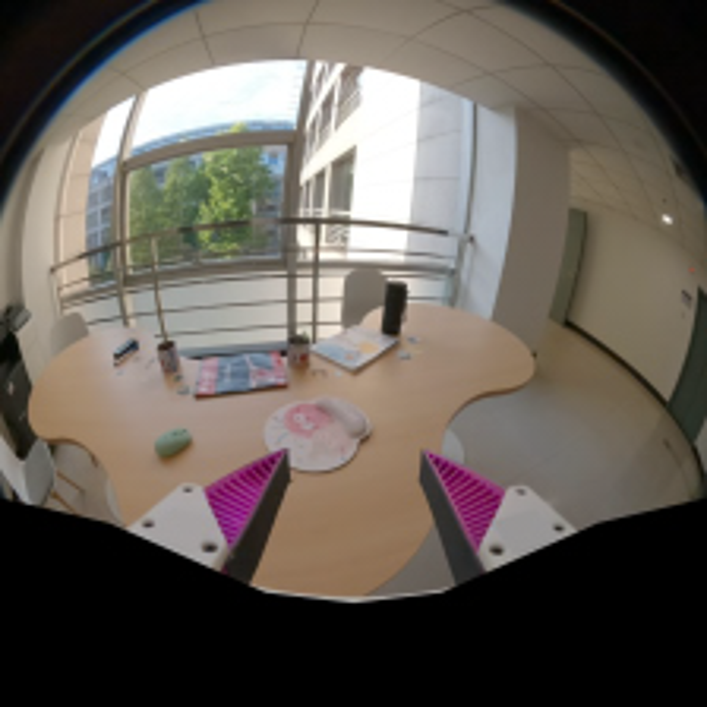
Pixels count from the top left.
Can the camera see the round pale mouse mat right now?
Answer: yes
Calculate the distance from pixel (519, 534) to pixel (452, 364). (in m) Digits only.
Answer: 0.928
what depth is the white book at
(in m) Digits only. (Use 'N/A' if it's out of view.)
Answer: 0.980
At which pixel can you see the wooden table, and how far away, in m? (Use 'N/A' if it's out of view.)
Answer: (380, 522), 0.429 meters
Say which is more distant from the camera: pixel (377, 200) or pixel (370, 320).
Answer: pixel (377, 200)
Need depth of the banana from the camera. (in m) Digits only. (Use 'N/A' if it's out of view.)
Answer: N/A
